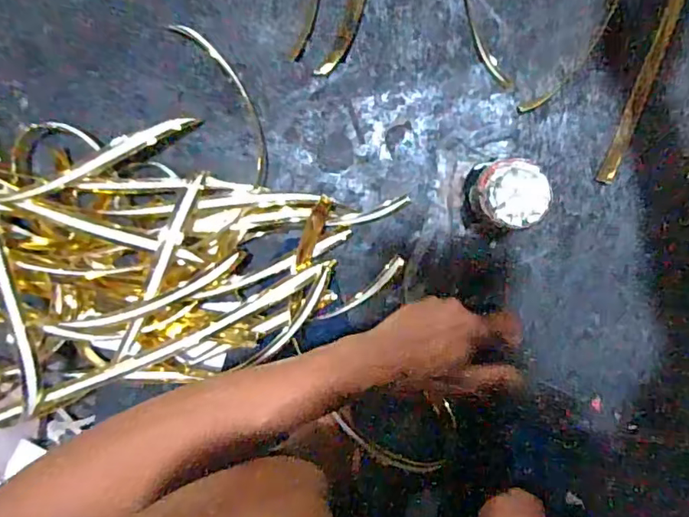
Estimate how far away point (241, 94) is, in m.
0.496
